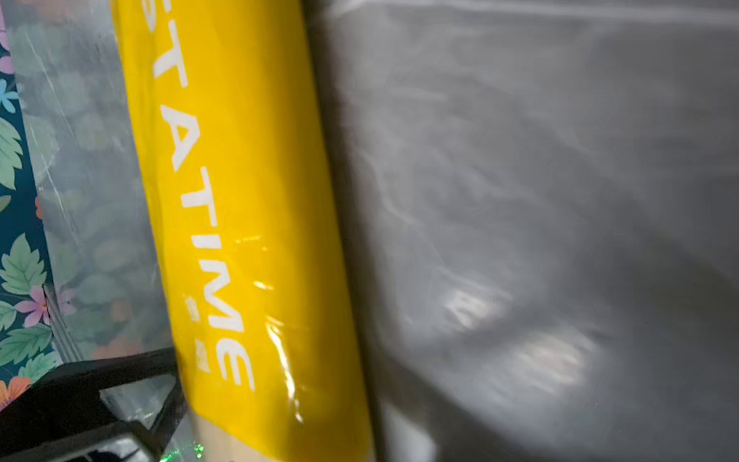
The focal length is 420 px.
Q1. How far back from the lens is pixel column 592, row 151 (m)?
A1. Its depth is about 0.065 metres.

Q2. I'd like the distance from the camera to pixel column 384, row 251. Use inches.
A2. 3.7 inches or so.

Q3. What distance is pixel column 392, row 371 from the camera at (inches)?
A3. Depth: 3.9 inches.

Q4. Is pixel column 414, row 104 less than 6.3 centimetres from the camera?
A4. no

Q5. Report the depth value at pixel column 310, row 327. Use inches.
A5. I'd estimate 3.6 inches.

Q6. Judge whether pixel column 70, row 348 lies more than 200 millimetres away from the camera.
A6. yes

